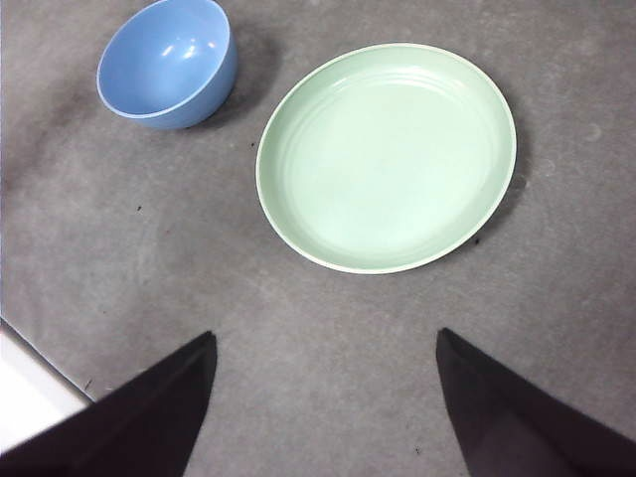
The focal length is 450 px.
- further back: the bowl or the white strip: the bowl
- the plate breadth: 0.198m
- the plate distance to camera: 0.365m
